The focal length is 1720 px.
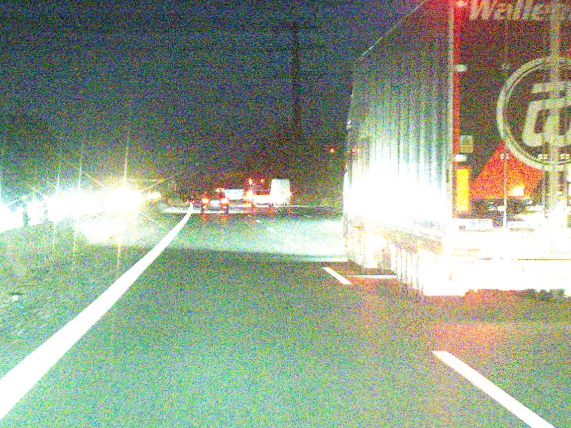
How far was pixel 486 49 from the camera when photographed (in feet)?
62.7

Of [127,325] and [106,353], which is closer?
[106,353]

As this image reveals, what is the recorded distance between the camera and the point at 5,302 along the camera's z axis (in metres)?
22.9

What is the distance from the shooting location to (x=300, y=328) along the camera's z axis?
19485 mm

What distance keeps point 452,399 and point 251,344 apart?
15.6 feet

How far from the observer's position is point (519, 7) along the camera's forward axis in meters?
19.1

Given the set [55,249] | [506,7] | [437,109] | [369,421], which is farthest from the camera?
[55,249]

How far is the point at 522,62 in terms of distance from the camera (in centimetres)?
1917

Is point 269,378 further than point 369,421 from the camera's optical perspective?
Yes

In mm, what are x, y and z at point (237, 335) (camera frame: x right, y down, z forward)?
(-515, 1307, 18633)

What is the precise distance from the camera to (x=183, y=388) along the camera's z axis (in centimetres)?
1358

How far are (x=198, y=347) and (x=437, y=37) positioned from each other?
24.7 feet

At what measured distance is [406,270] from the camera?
28.8 metres

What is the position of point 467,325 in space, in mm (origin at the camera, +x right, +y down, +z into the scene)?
(2103, 1282, 20011)

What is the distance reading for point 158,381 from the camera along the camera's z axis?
1398cm

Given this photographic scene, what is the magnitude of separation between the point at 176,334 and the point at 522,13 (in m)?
5.18

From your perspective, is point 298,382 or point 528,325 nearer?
point 298,382

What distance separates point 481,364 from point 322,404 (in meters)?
3.48

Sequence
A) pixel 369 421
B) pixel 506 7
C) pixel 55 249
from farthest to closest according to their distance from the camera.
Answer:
1. pixel 55 249
2. pixel 506 7
3. pixel 369 421

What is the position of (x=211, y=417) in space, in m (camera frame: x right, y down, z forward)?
(-0.50, 1.36, 11.57)

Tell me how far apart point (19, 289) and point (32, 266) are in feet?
18.7

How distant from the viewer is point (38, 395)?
42.7 ft

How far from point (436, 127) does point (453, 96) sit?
187 centimetres
